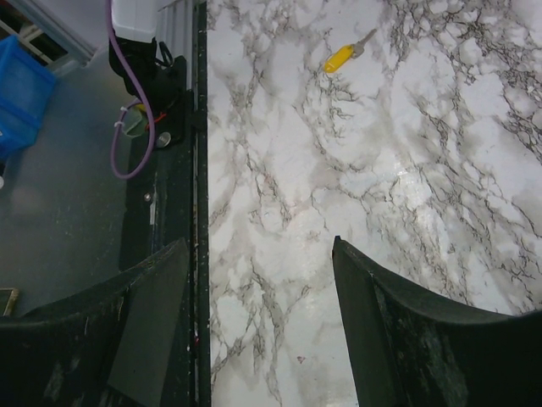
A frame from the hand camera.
how far is it the surface at column 94, row 161 to the surface at column 75, row 76
Give it in centimeters. 30.6 cm
how far is it the surface at column 24, row 43 to the surface at column 528, row 41
Give it in centimeters. 262.1 cm
how far is it the surface at column 139, row 320 to the surface at column 125, row 374
Give it in centimeters. 1.4 cm
How far from the camera would you say the surface at column 69, row 210 is? Give it in centimeters. 58.5 cm
